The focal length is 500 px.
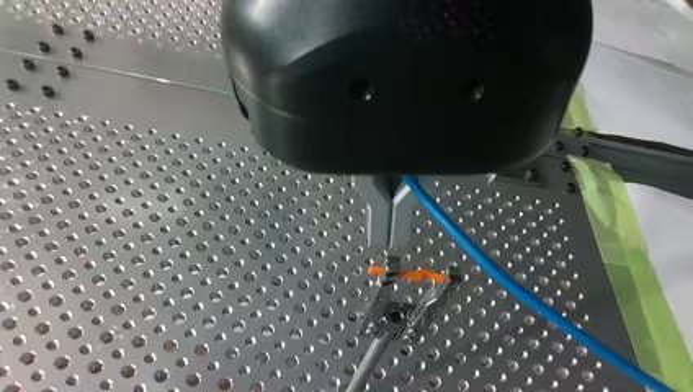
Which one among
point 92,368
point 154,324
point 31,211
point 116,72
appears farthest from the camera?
point 116,72

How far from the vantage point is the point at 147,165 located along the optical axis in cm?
41.5

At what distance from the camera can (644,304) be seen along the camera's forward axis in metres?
0.42

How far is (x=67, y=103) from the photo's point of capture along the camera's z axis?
1.444ft

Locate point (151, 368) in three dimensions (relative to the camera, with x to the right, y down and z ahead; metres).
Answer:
(-0.127, 0.099, 0.316)

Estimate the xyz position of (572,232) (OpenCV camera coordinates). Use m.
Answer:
(0.205, 0.020, 0.462)

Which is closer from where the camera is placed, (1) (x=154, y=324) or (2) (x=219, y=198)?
(1) (x=154, y=324)

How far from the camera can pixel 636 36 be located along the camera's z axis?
0.75m

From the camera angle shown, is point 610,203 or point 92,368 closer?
point 92,368

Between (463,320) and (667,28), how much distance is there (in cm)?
70.7

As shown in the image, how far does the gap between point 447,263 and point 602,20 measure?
566mm

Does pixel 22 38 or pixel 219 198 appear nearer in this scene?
pixel 219 198

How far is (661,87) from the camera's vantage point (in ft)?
2.17

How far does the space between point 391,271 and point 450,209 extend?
0.26 meters

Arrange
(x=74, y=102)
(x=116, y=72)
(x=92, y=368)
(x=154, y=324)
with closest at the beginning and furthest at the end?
(x=92, y=368), (x=154, y=324), (x=74, y=102), (x=116, y=72)

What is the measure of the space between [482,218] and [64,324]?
1.107 ft

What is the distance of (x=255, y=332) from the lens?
0.34 metres

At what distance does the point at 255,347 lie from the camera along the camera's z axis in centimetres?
33.7

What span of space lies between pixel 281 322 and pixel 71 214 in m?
0.18

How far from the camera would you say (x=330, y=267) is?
0.39 m

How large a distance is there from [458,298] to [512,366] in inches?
2.47

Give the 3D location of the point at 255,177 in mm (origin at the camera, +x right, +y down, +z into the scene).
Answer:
(-84, -30, 430)

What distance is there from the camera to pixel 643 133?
0.58m
